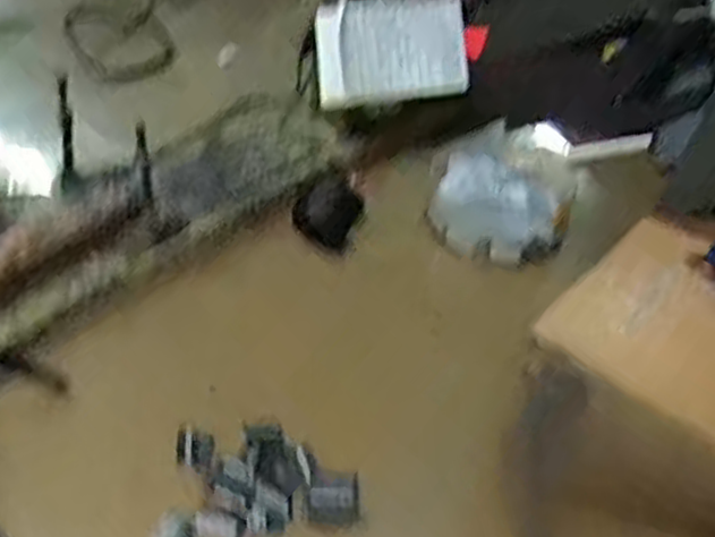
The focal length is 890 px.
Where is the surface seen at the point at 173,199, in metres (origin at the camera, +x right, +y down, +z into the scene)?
(-0.121, -0.045, 0.585)

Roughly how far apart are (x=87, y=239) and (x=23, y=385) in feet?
0.331

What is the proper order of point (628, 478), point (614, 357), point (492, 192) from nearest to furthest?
point (628, 478)
point (614, 357)
point (492, 192)

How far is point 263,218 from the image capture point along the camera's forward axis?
0.592 meters

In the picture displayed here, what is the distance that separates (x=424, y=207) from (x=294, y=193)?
9.0 centimetres

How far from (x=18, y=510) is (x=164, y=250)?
19.0cm

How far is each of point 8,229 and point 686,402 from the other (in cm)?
39.1

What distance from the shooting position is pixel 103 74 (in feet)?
2.688

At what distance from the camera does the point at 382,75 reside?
62.7 centimetres

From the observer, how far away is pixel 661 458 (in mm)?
459

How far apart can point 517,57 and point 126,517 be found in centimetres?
62.9

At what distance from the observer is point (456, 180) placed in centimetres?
63.6

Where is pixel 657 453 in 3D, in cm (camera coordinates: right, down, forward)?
(15.4, 9.5, 46.0)

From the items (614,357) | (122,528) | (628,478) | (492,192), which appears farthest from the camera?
(492,192)

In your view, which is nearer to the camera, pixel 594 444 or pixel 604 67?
pixel 594 444

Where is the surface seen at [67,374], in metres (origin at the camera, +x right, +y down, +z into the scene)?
(-0.161, 0.059, 0.487)

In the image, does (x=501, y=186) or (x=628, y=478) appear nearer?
(x=628, y=478)

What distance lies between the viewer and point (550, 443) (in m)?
0.473

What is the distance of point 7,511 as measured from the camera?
1.356 ft

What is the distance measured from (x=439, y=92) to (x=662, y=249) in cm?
18.6

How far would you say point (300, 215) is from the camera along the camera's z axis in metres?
0.602

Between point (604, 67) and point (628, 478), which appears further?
point (604, 67)

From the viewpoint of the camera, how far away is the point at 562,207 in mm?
605
